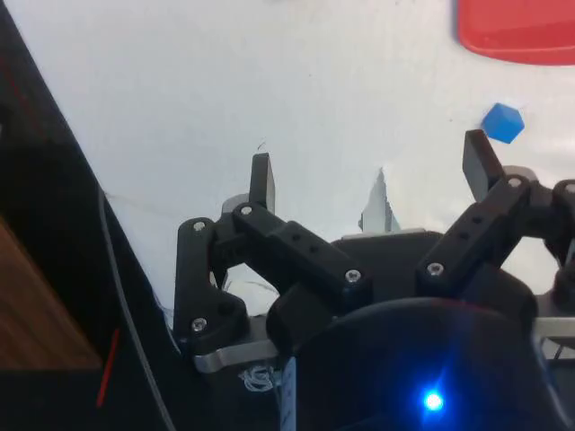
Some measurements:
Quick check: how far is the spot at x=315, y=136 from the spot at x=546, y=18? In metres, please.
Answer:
They're about 0.268 metres apart.
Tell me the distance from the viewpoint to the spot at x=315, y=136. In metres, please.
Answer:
0.660 metres from the camera.
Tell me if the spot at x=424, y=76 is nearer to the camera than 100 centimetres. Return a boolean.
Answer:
true
